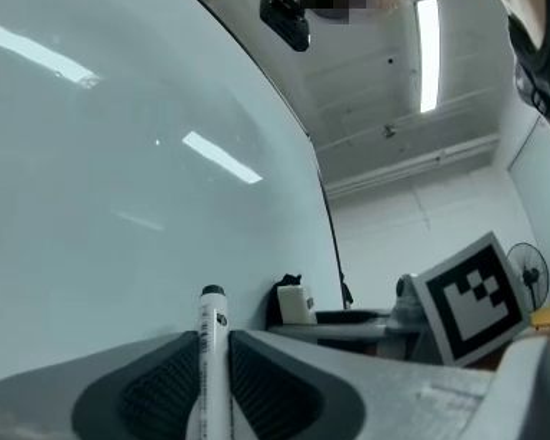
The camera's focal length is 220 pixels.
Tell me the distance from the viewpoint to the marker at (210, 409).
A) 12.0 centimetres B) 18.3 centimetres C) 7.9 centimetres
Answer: C) 7.9 centimetres
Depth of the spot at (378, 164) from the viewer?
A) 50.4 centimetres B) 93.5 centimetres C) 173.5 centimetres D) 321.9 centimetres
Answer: D) 321.9 centimetres
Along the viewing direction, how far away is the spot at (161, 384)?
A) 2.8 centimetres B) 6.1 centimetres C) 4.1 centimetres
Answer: B) 6.1 centimetres
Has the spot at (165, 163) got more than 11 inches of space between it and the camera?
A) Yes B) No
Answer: B) No
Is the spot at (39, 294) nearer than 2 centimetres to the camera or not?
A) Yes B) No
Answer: B) No
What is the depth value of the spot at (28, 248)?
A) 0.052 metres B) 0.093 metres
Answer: A) 0.052 metres
